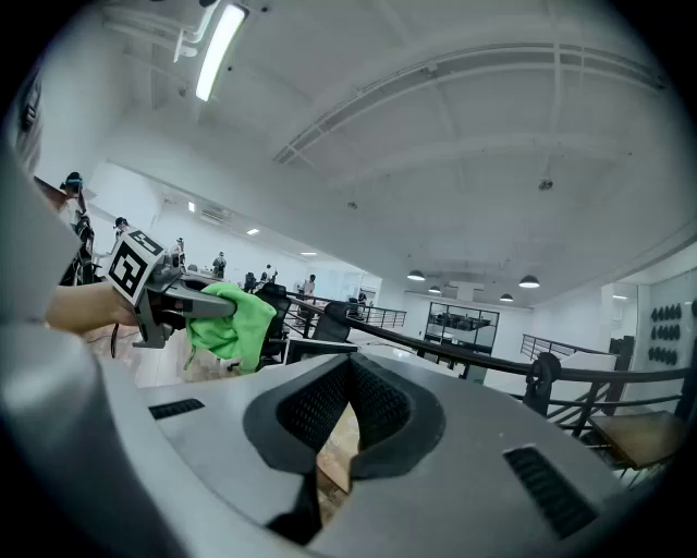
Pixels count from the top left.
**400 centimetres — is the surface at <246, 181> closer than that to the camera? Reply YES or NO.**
YES

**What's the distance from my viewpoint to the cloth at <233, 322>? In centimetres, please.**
22.3 centimetres from the camera.

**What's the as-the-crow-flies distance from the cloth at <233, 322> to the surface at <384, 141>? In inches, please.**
About 123.4 inches, straight-line.

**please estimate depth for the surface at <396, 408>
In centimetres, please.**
It's 6.2 centimetres away.

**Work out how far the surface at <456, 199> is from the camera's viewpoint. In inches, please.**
It's roughly 112.6 inches from the lens.

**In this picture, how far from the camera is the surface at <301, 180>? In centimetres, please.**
Roughly 318.0 centimetres from the viewpoint.

